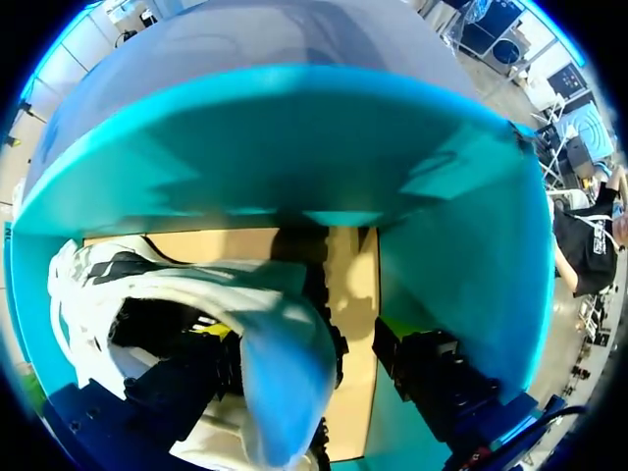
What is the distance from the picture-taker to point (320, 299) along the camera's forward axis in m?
0.156

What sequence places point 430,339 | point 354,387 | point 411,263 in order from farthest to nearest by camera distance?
point 354,387 → point 411,263 → point 430,339

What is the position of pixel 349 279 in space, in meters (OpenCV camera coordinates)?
(0.029, 0.030, 0.159)

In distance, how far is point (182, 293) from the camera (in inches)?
2.84

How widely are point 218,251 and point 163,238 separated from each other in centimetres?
6.0

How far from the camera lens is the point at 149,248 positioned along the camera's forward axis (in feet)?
0.468

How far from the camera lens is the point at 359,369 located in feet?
0.504

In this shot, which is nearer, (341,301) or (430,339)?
(430,339)

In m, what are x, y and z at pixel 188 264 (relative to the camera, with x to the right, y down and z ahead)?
(-0.105, 0.021, 0.153)

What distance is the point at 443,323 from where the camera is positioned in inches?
3.00

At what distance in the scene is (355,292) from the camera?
158mm

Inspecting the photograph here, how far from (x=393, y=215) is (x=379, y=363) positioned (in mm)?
127

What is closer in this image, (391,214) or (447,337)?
(447,337)

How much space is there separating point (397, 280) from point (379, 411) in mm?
131

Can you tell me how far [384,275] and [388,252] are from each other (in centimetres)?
1.9

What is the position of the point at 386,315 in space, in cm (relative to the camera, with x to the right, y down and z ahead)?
(5.7, 5.8, 14.5)

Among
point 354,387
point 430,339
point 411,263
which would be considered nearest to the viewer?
point 430,339

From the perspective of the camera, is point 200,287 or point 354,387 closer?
point 200,287

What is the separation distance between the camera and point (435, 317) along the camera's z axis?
0.083 meters

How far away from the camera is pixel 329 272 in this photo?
159 mm

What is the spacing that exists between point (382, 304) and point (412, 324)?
0.162 feet

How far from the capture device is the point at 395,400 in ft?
0.360
